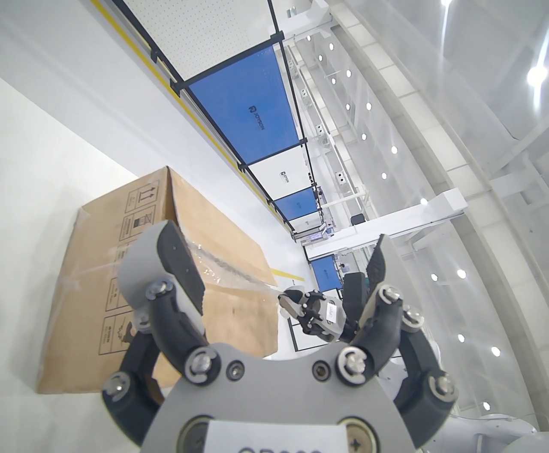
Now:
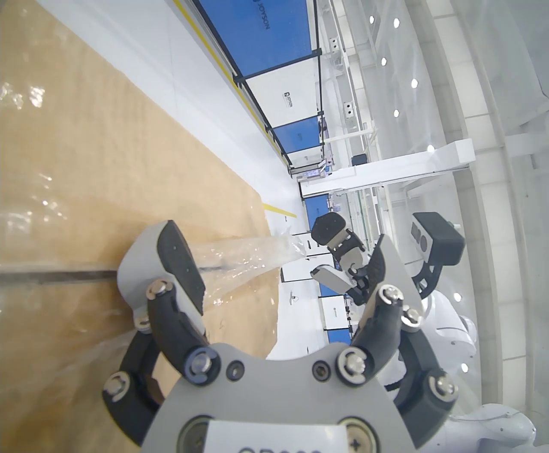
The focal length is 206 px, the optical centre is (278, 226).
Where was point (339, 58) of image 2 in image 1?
[325, 139]
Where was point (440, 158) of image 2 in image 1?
[433, 209]
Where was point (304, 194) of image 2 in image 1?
[310, 257]
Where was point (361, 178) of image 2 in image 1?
[363, 235]
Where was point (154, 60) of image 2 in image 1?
[178, 160]
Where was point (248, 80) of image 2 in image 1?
[250, 166]
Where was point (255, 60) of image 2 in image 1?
[255, 151]
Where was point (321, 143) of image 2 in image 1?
[319, 208]
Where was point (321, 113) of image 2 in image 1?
[314, 184]
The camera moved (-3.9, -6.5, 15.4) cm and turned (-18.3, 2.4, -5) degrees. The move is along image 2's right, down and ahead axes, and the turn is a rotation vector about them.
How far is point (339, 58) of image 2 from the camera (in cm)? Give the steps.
Match in image 1: (325, 139)
Lens distortion: too large to triangulate
Estimated depth ≈ 515.4 cm
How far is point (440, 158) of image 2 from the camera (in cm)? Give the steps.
Match in image 1: (433, 209)
Lens distortion: too large to triangulate
Estimated depth ≈ 423.7 cm
